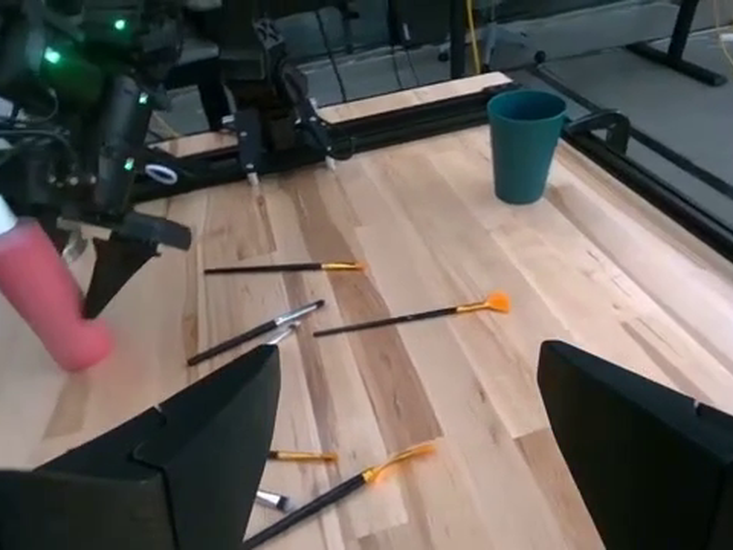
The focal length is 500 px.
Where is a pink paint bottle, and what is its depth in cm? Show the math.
Pixel: (34, 287)
Opposite edges: (9, 301), (61, 259)
Size in the image = √((61 - 9)² + (301 - 259)²) = 67 px
Actual size ≈ 5.1 cm
Depth = focal length × actual size / size in the image = 500 × 5.1 / 67 = 38.1 cm
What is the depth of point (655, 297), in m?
0.437
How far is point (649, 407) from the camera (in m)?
0.073
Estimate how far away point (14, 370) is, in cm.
45.0
